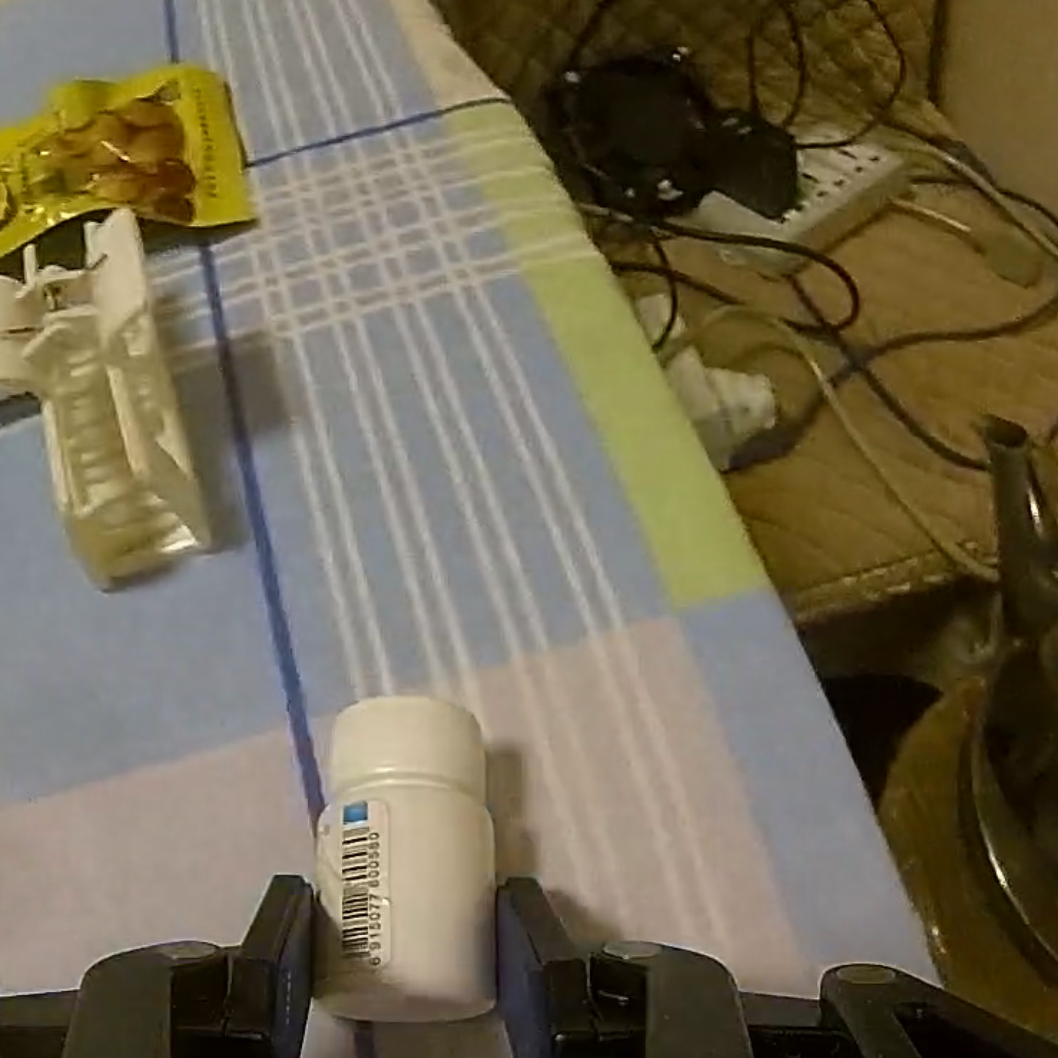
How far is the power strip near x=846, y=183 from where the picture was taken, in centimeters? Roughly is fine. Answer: 62 cm.
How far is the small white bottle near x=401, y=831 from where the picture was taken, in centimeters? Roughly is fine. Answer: 14 cm.
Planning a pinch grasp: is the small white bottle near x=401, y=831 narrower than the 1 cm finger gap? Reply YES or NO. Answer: NO.
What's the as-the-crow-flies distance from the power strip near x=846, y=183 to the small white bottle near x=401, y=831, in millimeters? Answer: 658 mm.
